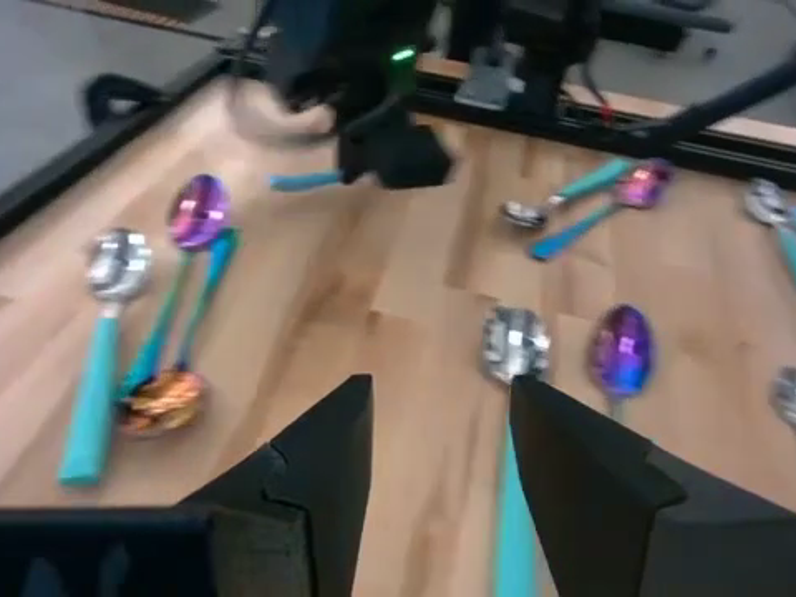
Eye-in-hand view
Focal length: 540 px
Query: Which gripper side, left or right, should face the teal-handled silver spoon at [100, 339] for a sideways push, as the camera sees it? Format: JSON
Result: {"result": "left"}
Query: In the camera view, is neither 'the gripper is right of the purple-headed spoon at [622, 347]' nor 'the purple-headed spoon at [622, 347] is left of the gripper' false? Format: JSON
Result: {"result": "no"}
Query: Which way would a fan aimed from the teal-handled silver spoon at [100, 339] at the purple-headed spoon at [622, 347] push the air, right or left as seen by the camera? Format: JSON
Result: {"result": "right"}
